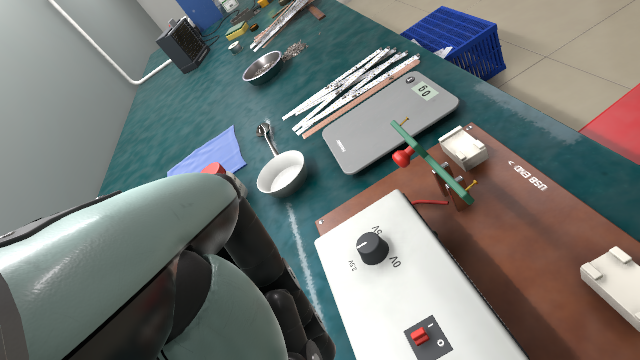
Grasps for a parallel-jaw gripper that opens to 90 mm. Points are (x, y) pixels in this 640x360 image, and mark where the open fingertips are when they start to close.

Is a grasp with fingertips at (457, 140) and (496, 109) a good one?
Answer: No

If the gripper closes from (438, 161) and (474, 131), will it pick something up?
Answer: Yes

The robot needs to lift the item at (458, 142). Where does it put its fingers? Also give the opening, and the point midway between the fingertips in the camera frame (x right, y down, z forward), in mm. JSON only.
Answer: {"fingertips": [[445, 163], [482, 139]], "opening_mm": 59, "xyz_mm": [201, -39, 516]}

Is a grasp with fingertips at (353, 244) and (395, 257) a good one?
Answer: Yes

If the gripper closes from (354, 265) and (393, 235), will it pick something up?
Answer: Yes

